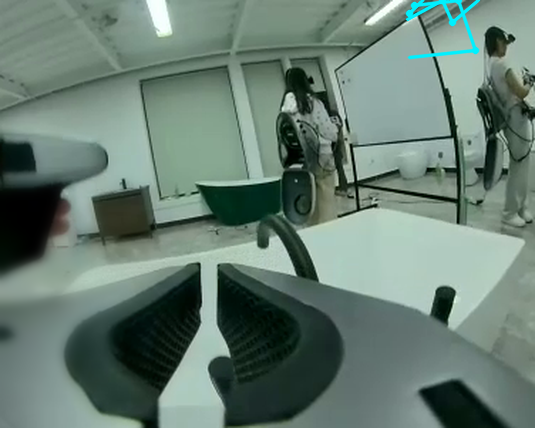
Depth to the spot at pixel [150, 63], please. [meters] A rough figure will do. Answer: 3.6
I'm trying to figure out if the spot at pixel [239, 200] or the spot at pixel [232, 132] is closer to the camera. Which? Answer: spot at pixel [239, 200]
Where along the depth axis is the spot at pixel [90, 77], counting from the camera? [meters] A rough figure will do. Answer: 3.2
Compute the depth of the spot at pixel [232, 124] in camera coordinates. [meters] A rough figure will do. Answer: 4.9
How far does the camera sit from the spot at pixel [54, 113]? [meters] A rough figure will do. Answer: 3.1
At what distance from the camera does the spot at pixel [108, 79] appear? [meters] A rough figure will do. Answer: 3.4
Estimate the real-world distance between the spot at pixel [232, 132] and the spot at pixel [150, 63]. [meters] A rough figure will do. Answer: 2.7
